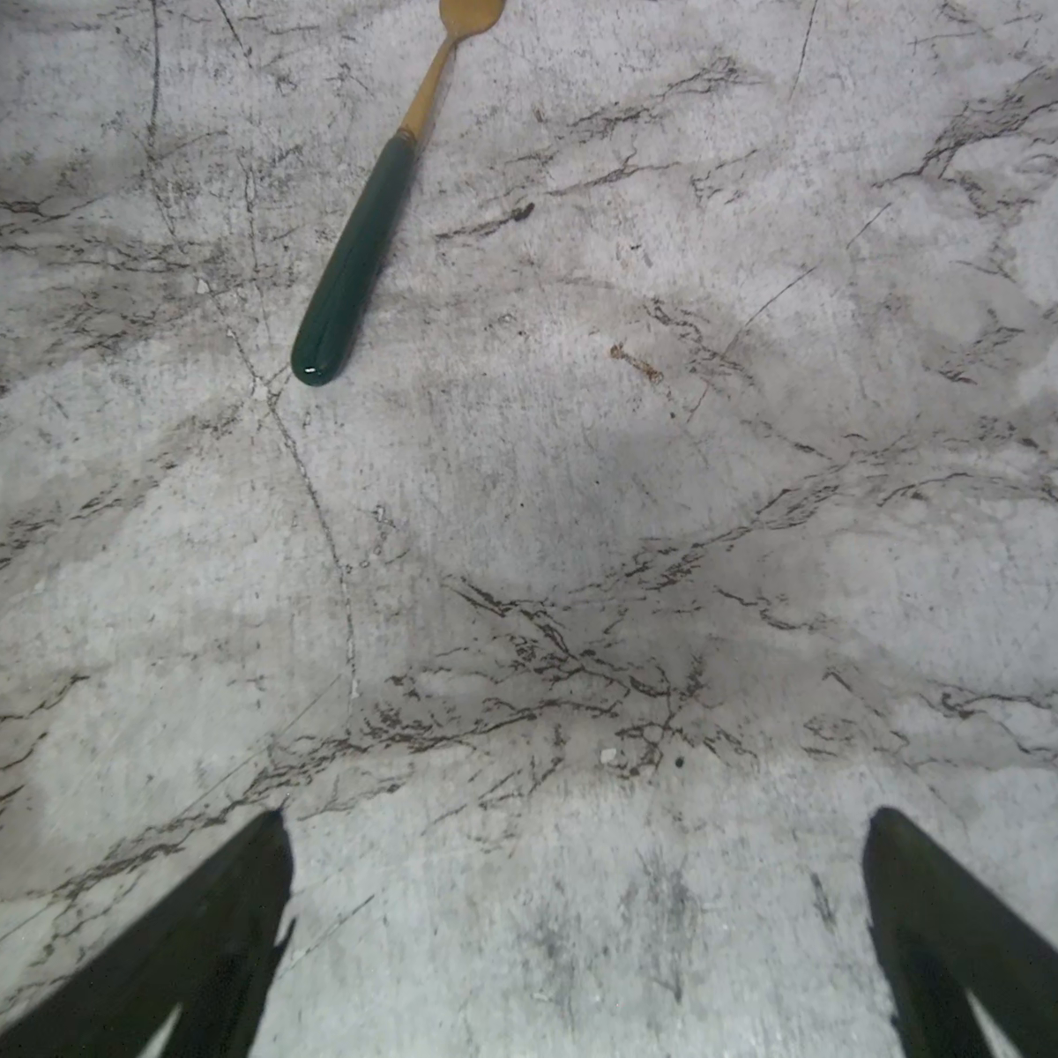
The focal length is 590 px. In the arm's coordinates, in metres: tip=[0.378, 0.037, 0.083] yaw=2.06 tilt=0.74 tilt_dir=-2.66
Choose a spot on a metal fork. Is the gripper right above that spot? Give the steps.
Metal fork: at (357, 266)
Where the gripper would land: (581, 787)
Error right in the picture ≈ -0.073 m
Error up in the picture ≈ 0.145 m
Picture right, in the arm's axes = (cos(yaw), sin(yaw)) = (cos(2.06), sin(2.06)) = (-0.470, 0.883)
Picture up, in the arm's axes = (-sin(yaw), cos(yaw)) = (-0.883, -0.470)
Move = error right · picture right + error up · picture up = -0.073 · (-0.470, 0.883) + 0.145 · (-0.883, -0.470) = (-0.094, -0.133) m
New position = tip + move = (0.378, 0.037) + (-0.094, -0.133) = (0.284, -0.096) m
Distance to move = √((-0.094)² + (-0.133)²) = 0.163 m
Lined up (within 0.02 m)? 0.163 ≥ 0.02, so no
